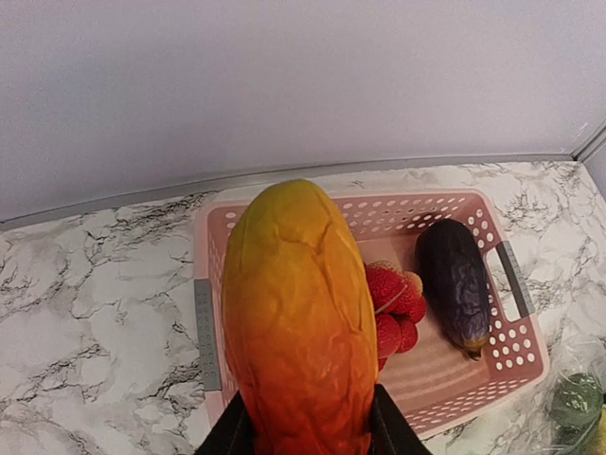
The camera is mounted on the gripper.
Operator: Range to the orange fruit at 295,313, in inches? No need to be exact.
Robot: ~3 in.
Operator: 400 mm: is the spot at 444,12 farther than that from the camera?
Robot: No.
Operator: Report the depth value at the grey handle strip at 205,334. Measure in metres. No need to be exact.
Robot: ~0.20 m.
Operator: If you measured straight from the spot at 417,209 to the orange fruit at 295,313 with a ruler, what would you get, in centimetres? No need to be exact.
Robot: ~27 cm.
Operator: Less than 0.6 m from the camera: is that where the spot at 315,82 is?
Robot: Yes.
